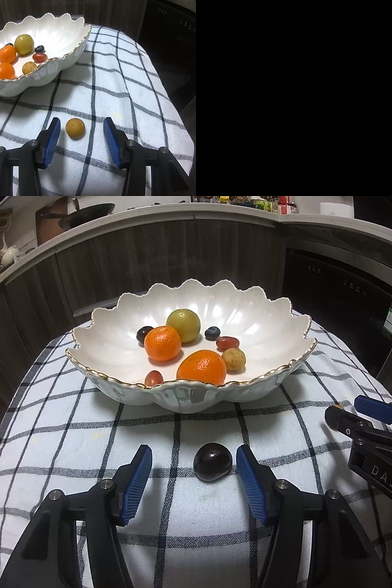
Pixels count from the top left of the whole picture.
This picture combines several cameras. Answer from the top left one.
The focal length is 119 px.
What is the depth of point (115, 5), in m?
0.60
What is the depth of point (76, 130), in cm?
11.9
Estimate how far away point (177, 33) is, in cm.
33.2
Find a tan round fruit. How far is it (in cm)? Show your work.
Location: (75, 128)
Endpoints: (65, 130), (85, 127)
Span in the image = sqrt((85 - 65)^2 + (130 - 127)^2) = 20 px
Actual span ≈ 2.2 cm
Distance from the camera = focal length * actual span / span in the image = 119 * 2.2 / 20 = 13.1 cm
